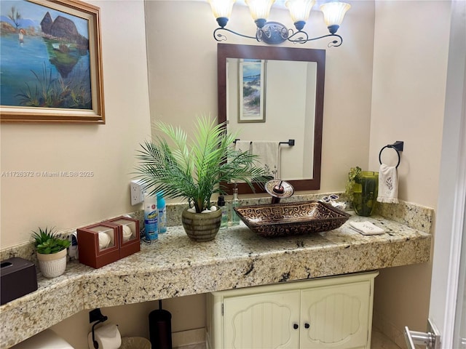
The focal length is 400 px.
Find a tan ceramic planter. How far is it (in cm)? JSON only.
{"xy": [202, 225], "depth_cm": 177.5}
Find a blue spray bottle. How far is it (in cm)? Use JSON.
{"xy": [162, 213], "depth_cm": 192.7}
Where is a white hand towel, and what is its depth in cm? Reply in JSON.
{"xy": [388, 185], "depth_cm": 204.6}
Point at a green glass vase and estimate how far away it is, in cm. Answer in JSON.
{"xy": [365, 193], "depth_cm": 217.4}
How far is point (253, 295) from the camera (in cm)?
177.3
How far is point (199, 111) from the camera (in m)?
2.021
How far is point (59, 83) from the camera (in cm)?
155.6
